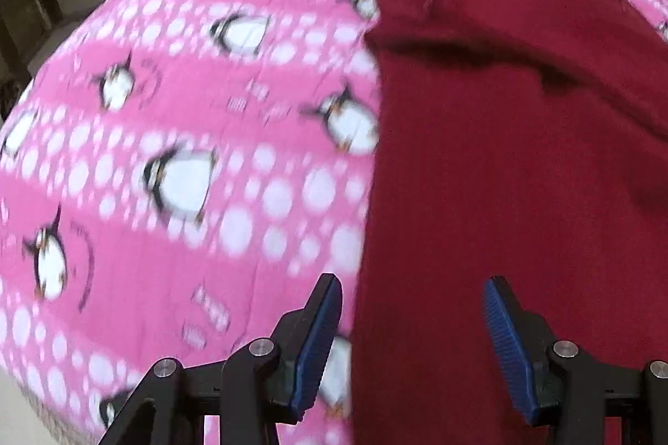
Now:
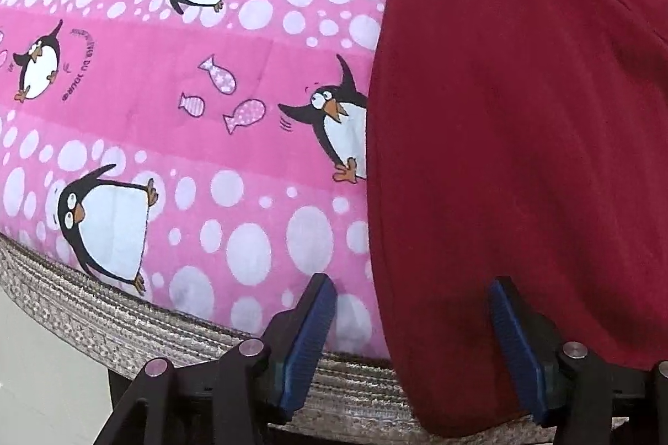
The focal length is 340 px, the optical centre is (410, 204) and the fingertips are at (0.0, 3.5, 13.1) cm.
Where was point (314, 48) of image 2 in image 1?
[296, 278]
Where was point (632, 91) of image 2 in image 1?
[647, 245]
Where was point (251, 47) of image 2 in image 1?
[236, 276]
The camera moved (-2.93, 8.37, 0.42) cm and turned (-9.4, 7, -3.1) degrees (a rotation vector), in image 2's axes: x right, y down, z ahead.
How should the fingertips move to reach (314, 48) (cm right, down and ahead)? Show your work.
In image 1: (296, 278)
Lens distortion: too large to triangulate
Depth by eye ≈ 15.1 cm
Right of the camera ≈ -4.8 cm
Down from the camera ≈ -7.7 cm
From the fingertips = (right, down, depth) − fingertips = (-4.8, -7.7, 15.1) − (0.0, 3.5, 13.1) = (-4.8, -11.2, 2.0) cm
If I closed now, would that point be between the fingertips? no
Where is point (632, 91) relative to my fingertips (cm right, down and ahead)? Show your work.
In image 1: (647, 245)
Lens distortion: too large to triangulate
Depth by eye ≈ 20.2 cm
Right of the camera ≈ 16.3 cm
Down from the camera ≈ -8.3 cm
From the fingertips = (right, down, depth) − fingertips = (16.3, -8.3, 20.2) − (0.0, 3.5, 13.1) = (16.3, -11.8, 7.1) cm
If I closed now, would that point be between the fingertips? no
